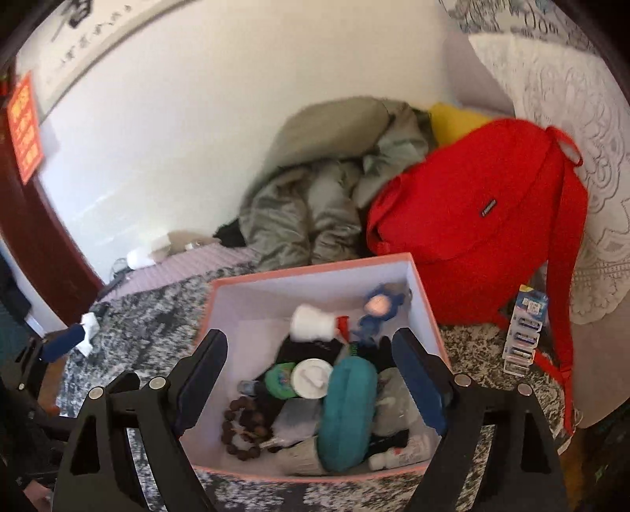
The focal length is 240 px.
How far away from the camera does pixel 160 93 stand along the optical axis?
19.02 inches

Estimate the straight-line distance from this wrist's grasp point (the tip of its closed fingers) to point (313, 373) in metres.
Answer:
0.25

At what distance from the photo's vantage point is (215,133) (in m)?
0.61

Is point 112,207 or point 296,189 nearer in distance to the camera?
point 296,189

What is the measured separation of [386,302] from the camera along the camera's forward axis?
396 millimetres

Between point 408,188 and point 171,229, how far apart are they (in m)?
0.81

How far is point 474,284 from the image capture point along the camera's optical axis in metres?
0.35

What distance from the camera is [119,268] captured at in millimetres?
866

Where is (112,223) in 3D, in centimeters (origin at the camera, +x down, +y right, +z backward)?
(-18.2, -81.2, -73.9)

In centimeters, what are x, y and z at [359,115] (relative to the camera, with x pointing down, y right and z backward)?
(-29.4, 9.8, -39.4)

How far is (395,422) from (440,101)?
87.1 centimetres

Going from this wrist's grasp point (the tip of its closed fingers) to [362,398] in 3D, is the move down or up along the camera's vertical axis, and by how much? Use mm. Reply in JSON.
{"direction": "down", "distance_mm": 134}

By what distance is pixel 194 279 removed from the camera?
2.099ft

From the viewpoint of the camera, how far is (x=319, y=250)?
0.50 metres

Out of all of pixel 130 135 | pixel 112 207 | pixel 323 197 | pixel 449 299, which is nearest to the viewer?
pixel 449 299

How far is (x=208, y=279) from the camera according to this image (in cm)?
62.5

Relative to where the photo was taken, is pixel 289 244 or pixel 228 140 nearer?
pixel 289 244

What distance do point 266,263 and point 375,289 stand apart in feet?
0.77

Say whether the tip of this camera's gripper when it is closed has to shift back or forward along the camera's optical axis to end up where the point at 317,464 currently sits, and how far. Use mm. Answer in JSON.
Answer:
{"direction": "forward", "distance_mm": 99}

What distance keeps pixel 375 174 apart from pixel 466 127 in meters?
0.30

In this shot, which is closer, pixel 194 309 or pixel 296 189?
pixel 296 189

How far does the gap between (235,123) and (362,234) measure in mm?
496

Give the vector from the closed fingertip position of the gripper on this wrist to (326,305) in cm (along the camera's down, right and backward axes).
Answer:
(3.3, 3.1, -32.3)

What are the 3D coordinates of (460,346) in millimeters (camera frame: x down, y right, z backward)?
(142, 275, -360)

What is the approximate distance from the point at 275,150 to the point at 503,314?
22.14 inches

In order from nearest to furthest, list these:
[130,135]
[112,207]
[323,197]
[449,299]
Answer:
[449,299]
[323,197]
[130,135]
[112,207]

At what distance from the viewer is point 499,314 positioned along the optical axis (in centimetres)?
35.0
